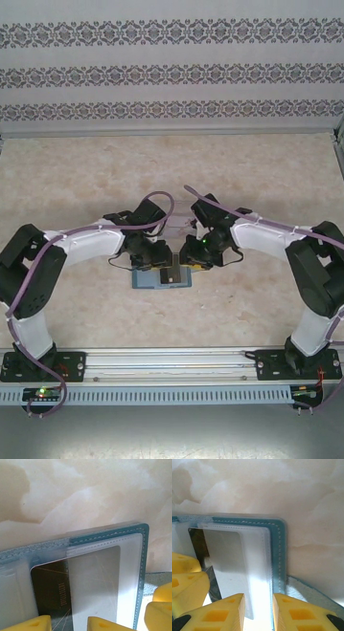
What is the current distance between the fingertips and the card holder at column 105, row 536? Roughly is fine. 6 centimetres.
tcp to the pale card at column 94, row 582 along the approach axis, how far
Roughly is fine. 2 centimetres.
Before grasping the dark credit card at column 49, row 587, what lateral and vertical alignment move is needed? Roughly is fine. Left by 1 centimetre and up by 2 centimetres.
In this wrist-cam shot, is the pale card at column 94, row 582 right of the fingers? Yes.
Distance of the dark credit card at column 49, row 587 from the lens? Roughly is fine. 9 centimetres.
